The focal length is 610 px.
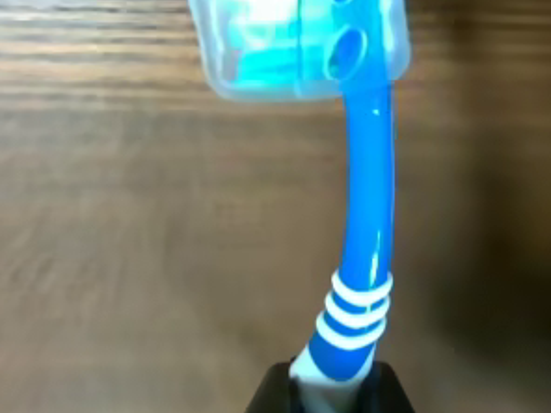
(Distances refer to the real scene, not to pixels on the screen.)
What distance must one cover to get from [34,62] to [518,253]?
0.121 meters

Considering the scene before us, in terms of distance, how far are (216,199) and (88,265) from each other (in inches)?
1.48

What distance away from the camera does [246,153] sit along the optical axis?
139 millimetres

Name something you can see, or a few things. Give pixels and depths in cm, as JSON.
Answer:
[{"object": "blue toothbrush", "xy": [360, 244], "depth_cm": 8.4}]

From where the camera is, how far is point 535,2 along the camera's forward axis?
120 mm

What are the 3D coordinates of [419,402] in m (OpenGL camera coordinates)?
(0.041, -0.056, -0.171)

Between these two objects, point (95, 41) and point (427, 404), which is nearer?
point (95, 41)

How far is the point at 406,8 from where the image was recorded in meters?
0.122

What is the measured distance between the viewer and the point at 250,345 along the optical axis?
0.164 meters

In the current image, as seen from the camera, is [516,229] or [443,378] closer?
[516,229]

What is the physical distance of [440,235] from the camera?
0.146 metres

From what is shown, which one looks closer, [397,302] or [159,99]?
[159,99]

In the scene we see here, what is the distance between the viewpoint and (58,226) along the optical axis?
15.1cm

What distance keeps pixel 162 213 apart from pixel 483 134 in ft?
0.253

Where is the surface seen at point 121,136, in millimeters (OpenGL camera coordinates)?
(-34, 16, -140)

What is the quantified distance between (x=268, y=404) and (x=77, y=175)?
8.6cm

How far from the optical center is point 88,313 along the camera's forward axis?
162 millimetres

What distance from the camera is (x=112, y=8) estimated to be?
12.7cm
